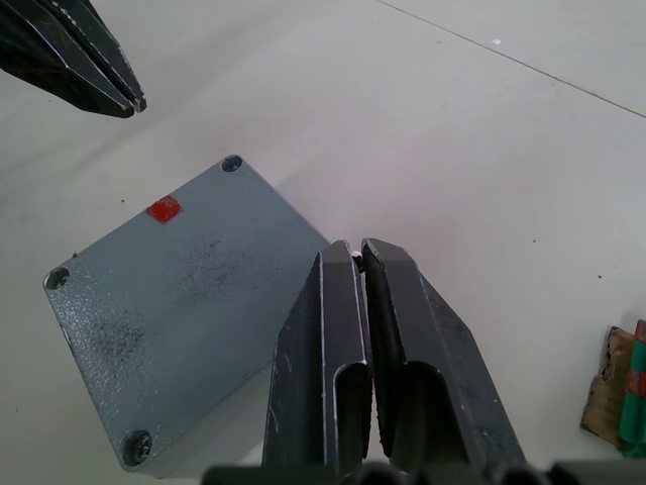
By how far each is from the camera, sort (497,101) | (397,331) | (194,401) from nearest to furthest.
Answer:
(397,331), (194,401), (497,101)

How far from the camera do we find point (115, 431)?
3.89 inches

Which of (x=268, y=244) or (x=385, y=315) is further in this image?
(x=268, y=244)

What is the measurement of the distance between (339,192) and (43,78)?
127 millimetres

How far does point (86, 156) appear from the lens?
254 mm

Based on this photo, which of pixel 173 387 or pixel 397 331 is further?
pixel 173 387

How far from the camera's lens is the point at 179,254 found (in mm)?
125

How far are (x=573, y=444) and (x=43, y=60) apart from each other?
19.7 cm

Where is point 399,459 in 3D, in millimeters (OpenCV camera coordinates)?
(13, 36, 66)

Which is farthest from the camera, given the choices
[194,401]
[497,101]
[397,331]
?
[497,101]

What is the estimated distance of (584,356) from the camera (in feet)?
0.476

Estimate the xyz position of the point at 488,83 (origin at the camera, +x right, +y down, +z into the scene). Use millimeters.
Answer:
(98, -93, 236)

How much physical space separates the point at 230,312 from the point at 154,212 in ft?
0.160

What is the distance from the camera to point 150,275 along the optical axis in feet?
0.400

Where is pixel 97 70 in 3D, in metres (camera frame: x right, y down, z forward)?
(-0.064, -0.048, 0.113)

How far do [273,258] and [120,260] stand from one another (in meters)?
0.049

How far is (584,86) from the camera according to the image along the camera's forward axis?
224mm

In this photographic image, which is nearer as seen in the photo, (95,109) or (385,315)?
(385,315)

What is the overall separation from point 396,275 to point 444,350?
0.057ft

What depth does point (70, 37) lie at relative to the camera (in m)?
0.108

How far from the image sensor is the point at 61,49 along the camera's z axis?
0.107 meters

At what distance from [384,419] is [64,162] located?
269 millimetres

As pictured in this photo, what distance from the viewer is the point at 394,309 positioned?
67 mm
